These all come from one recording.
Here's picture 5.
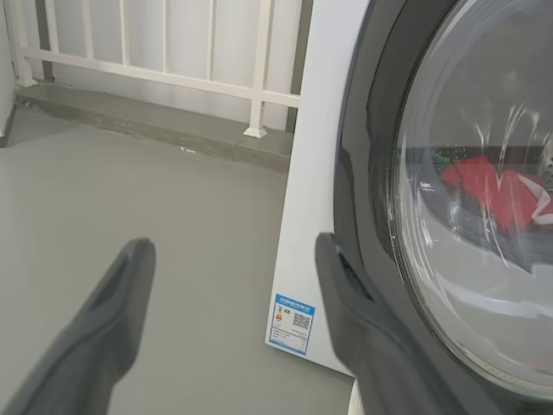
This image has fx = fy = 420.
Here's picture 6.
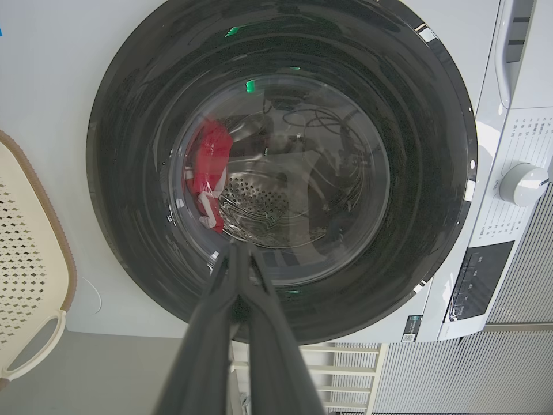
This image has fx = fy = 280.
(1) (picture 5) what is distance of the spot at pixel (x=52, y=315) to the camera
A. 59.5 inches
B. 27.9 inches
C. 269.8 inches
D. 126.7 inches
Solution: B.
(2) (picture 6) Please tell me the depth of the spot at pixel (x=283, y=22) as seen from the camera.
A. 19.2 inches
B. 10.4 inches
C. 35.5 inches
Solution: B.
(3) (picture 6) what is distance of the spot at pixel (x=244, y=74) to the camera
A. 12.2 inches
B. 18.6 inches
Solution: A.
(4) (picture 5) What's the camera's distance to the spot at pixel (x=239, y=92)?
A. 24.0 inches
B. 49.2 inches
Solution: B.
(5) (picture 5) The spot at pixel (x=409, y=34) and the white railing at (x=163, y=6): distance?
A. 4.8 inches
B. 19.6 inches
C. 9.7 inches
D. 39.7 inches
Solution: D.
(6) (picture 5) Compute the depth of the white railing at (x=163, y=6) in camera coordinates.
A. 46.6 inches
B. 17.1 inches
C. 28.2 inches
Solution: A.
